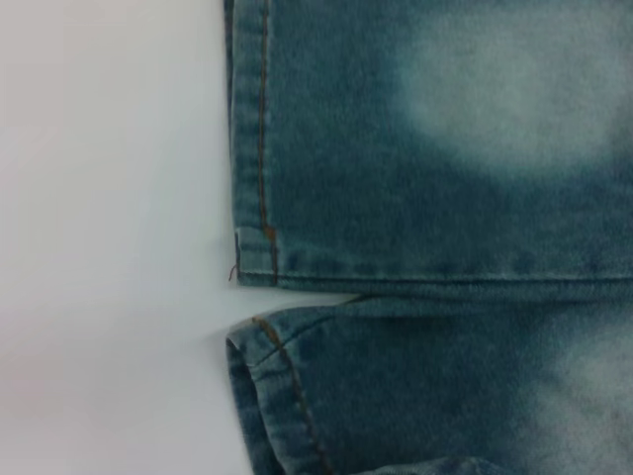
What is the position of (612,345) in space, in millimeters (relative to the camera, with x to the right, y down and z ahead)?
(124, 43, 249)

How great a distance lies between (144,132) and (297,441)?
0.164m

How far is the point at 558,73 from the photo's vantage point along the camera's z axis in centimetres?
29.3

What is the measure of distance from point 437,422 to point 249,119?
16.4 centimetres

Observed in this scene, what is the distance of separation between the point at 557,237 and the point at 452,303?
52mm

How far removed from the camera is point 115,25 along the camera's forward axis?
322 millimetres

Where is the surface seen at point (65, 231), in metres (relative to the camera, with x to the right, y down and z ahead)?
(-0.115, -0.004, 0.284)

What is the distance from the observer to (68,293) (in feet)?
0.899

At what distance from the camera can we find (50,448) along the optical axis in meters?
0.252

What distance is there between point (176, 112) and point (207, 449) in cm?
16.1

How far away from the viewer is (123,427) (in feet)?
0.830

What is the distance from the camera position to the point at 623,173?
0.887ft

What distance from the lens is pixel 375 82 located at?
298 millimetres

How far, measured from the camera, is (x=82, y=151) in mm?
298

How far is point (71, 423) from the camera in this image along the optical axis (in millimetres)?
255

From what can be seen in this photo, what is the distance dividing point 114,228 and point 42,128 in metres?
0.069

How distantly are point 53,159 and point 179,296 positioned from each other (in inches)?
3.82

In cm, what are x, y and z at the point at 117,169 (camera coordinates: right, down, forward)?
(-9.4, -3.4, 29.3)
